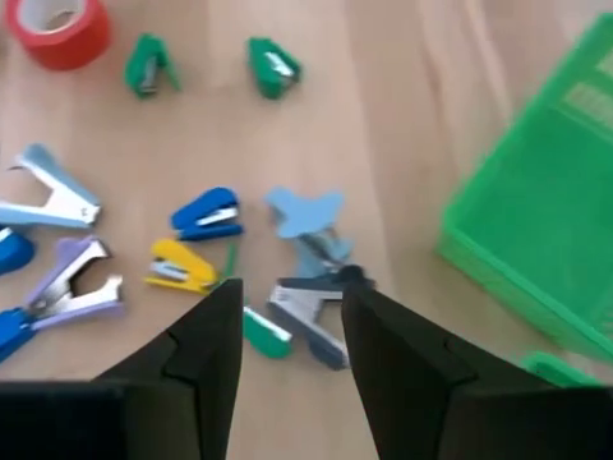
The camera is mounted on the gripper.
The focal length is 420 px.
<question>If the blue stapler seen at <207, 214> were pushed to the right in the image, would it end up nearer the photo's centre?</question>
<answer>yes</answer>
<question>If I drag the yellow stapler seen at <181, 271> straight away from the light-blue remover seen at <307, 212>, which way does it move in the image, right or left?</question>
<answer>left</answer>
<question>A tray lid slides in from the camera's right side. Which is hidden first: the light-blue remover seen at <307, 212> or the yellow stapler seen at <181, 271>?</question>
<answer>the light-blue remover</answer>
